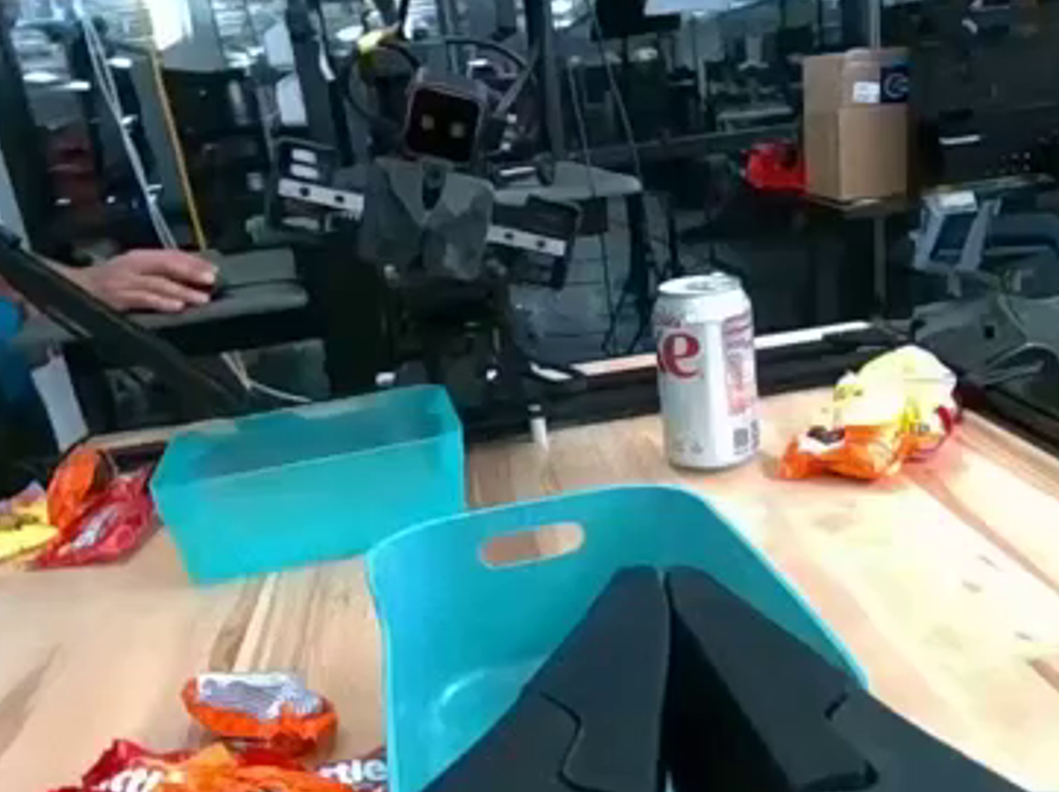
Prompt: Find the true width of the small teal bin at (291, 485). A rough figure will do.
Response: 0.18 metres.

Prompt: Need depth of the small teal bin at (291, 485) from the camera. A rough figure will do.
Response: 0.56 metres.

